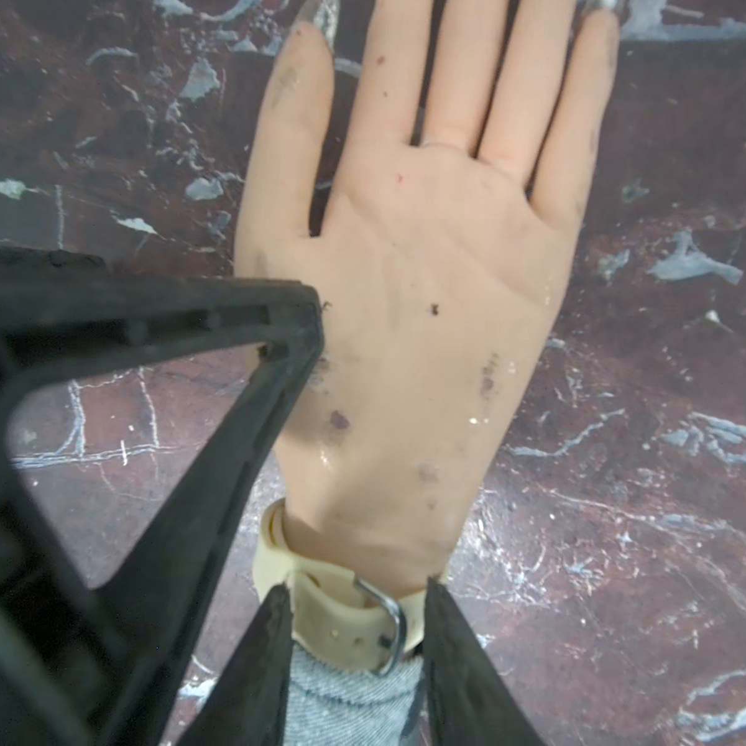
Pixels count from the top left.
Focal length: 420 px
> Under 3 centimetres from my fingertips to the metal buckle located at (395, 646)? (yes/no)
Yes
